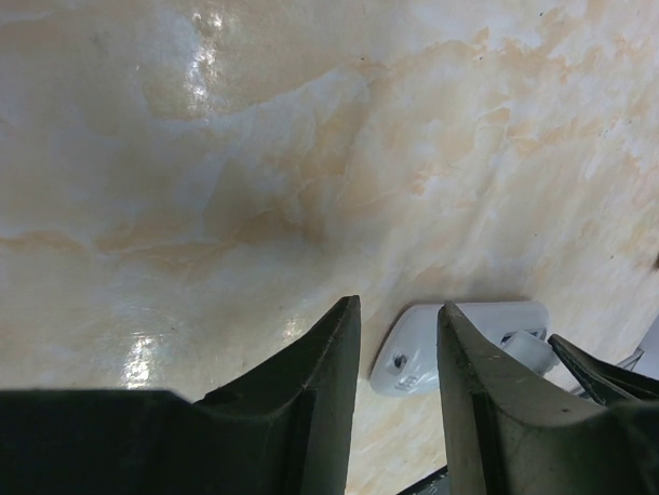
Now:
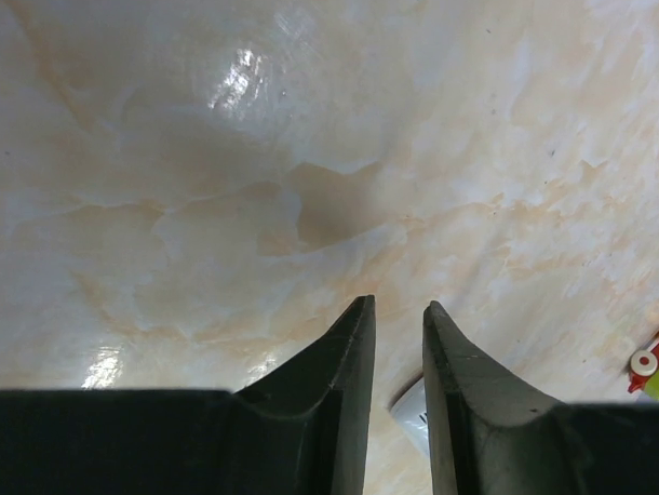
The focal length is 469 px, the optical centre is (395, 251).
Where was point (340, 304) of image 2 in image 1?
[299, 191]
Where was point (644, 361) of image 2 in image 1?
out of view
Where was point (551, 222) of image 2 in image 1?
[555, 73]
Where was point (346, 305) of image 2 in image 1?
[306, 192]
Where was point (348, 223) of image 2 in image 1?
[278, 68]
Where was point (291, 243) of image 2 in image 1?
[199, 99]
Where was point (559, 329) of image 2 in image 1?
[580, 218]
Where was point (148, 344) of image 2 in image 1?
[27, 258]
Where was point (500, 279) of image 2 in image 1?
[503, 154]
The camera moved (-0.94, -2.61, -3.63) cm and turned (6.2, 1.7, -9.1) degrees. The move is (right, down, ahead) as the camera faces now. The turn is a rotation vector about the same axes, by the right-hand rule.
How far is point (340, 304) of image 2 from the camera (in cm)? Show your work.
Same point in image 1: (299, 191)
Lens distortion: small
Corrected for the turn = (299, 191) rotated by (-6.2, -1.7, 9.1) degrees = (292, 226)
Shift in y = 226 − 304 = -78 px
Pixels from centre = 226 − 251 = -25 px
Depth = (focal length × move down − pixels from centre × move ahead) ÷ shift = (469 × (-2.61) − (-25) × (-3.63)) ÷ (-78) = (-1224.09 − 90.75) ÷ (-78) = -1314.84 ÷ (-78) = 16.9 cm
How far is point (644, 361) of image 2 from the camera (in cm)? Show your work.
Same point in image 1: out of view, so can't triangulate
Depth ≈ 54.6 cm
